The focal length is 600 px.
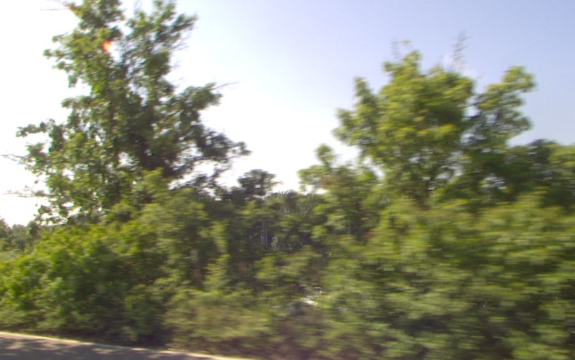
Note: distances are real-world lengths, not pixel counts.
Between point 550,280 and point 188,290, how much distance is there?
4699mm

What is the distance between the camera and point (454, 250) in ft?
20.1

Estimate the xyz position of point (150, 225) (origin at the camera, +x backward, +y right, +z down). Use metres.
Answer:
(-9.30, -2.14, 0.69)

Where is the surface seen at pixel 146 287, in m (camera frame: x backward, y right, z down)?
(-8.40, -2.01, 1.47)

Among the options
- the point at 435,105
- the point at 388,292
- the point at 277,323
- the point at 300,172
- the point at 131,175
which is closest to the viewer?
the point at 388,292

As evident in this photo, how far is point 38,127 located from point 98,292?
35.1ft

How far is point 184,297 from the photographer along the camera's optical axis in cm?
768

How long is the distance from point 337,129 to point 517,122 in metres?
2.74

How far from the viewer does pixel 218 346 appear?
7.09 m

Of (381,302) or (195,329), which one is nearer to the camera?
(381,302)

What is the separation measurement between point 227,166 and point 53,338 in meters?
4.35

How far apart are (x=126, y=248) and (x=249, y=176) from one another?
3076 mm

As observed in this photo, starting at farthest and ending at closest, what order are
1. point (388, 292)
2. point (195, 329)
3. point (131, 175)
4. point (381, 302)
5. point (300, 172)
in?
1. point (131, 175)
2. point (300, 172)
3. point (195, 329)
4. point (388, 292)
5. point (381, 302)

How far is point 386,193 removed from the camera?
855cm

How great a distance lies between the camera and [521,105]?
30.2 ft

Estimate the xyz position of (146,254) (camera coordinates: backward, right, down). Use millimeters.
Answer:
(-8822, -2100, 1070)

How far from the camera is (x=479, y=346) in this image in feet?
18.2

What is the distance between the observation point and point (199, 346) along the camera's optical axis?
284 inches

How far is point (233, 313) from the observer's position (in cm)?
738

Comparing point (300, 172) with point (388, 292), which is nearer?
point (388, 292)

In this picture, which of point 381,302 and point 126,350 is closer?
point 381,302

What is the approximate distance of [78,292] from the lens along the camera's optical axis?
8837mm

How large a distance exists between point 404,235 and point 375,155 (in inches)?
93.2
